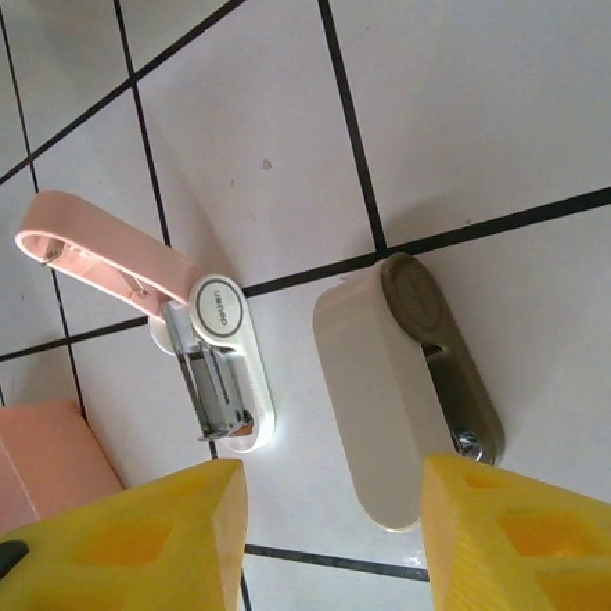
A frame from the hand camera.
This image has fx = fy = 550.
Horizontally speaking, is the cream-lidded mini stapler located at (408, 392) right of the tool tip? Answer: Yes
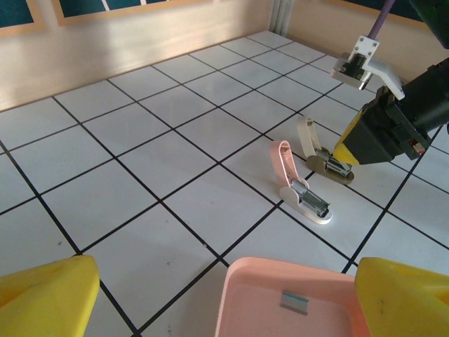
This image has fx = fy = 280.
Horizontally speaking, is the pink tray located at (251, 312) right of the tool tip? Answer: Yes
